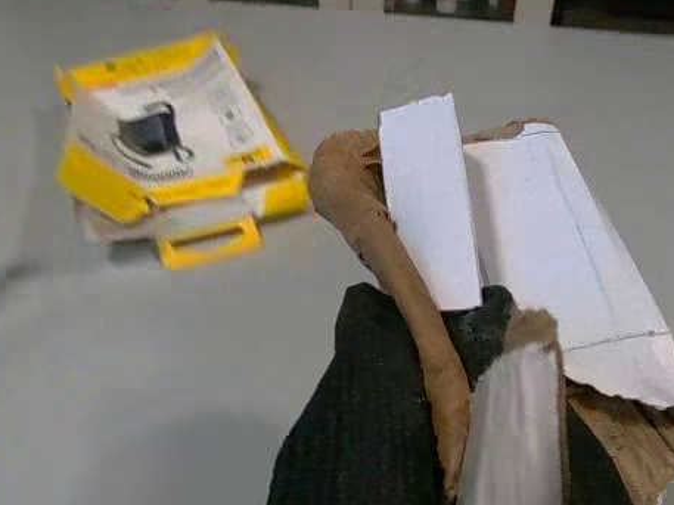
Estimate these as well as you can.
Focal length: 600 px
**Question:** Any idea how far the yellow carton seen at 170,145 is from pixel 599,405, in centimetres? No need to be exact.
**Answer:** 27 cm

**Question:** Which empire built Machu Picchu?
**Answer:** The Inca Empire built Machu Picchu.

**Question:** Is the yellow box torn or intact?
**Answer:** Torn

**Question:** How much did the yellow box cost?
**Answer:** Can't tell from the photo

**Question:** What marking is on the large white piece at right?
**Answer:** Thin dark lines

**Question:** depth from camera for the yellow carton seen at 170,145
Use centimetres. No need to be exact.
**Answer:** 33 cm

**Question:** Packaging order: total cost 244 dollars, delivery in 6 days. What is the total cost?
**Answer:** 244 dollars

